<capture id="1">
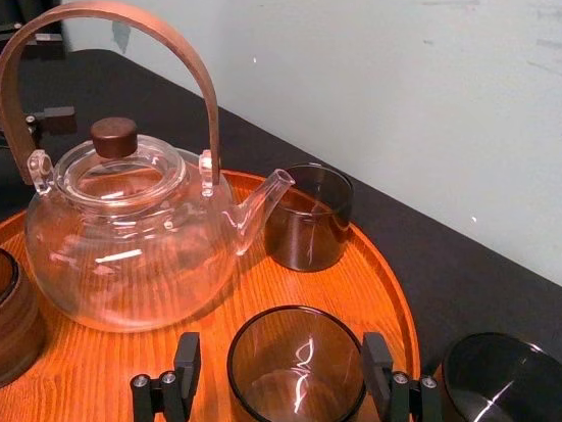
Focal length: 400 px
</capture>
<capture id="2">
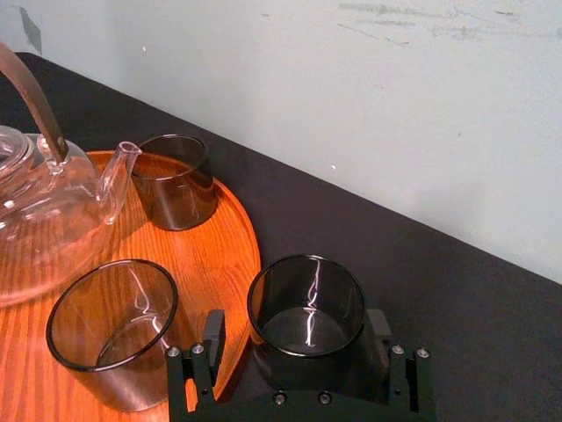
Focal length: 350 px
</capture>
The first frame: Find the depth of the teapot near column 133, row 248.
The teapot near column 133, row 248 lies at roughly 230 millimetres from the camera.
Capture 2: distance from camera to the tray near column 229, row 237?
Seen from the camera, the tray near column 229, row 237 lies at a depth of 304 millimetres.
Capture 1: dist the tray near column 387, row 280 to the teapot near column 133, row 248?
The real-world distance between the tray near column 387, row 280 and the teapot near column 133, row 248 is approximately 179 millimetres.
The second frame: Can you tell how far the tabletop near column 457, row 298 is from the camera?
The camera depth at the tabletop near column 457, row 298 is 260 millimetres.
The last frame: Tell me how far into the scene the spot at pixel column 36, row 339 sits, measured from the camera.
By my estimate, the spot at pixel column 36, row 339 is 234 millimetres from the camera.
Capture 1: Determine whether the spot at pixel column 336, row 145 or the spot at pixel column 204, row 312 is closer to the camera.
In the comparison between the spot at pixel column 336, row 145 and the spot at pixel column 204, row 312, the closer to the camera is the spot at pixel column 204, row 312.
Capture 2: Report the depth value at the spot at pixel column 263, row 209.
The camera is separated from the spot at pixel column 263, row 209 by 339 millimetres.
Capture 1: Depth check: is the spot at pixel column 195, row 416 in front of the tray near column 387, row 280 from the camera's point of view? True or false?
True.
